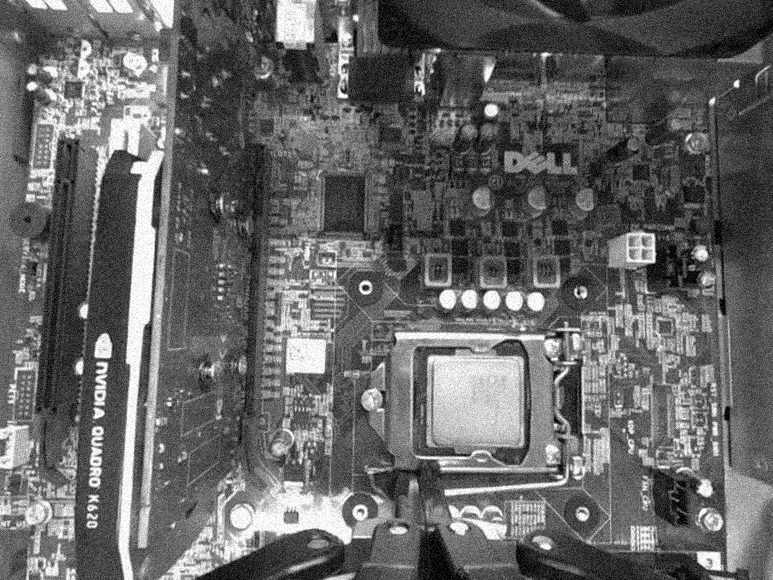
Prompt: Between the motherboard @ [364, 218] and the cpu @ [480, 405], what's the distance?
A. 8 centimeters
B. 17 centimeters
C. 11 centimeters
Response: A

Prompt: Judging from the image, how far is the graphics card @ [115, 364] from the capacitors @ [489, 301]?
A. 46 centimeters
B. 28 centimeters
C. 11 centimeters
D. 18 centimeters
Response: C

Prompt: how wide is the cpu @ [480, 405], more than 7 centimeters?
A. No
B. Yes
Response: A

